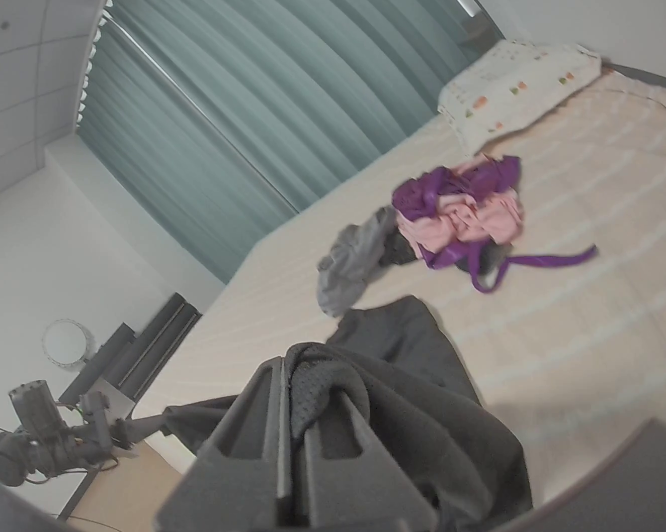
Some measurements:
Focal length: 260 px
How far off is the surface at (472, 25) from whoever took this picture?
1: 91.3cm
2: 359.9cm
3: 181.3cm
1: 91.3cm
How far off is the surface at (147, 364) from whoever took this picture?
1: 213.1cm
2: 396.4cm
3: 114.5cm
1: 213.1cm
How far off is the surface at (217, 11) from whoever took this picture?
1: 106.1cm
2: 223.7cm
1: 106.1cm
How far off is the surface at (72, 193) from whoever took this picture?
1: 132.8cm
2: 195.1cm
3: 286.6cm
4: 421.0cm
2: 195.1cm
